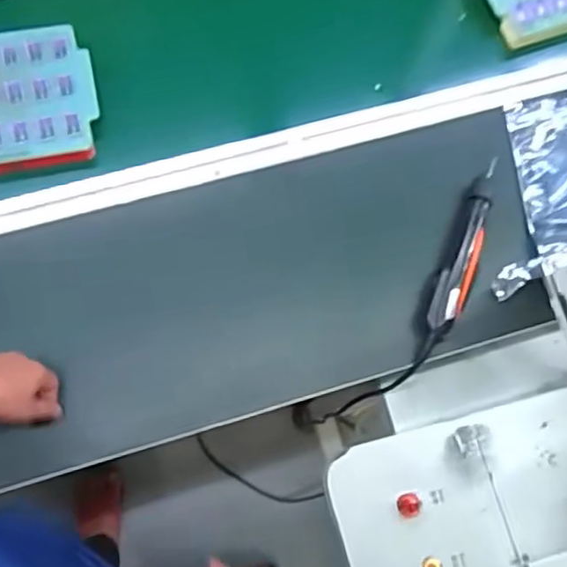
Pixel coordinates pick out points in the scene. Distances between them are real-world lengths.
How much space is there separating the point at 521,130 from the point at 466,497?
496 mm

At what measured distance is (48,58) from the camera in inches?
33.04

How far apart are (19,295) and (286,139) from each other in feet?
1.303

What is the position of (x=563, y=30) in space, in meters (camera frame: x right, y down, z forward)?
(0.389, -0.351, 0.956)

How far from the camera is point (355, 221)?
84.0 centimetres

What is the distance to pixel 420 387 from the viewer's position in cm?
86.5

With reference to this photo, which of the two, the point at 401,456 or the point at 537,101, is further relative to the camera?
the point at 537,101

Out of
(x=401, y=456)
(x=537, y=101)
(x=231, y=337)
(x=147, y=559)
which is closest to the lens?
(x=401, y=456)

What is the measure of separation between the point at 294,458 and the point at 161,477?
29.9 centimetres

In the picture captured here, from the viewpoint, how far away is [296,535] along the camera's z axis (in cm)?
138.1

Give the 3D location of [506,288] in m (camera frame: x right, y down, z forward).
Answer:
(0.277, 0.009, 0.830)

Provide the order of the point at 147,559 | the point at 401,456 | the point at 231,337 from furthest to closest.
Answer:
the point at 147,559 → the point at 231,337 → the point at 401,456

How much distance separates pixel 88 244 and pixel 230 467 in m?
0.770

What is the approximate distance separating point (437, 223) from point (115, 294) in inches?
16.42

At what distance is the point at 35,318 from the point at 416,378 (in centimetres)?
49.8

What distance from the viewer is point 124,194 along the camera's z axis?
0.823 metres

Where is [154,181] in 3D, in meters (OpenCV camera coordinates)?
(-0.166, -0.127, 0.827)

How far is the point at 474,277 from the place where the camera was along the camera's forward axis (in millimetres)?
827

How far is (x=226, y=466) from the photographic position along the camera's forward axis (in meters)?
1.420

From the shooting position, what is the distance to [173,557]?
53.38 inches

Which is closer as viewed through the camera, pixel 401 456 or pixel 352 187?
pixel 401 456

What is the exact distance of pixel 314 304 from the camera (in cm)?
82.8
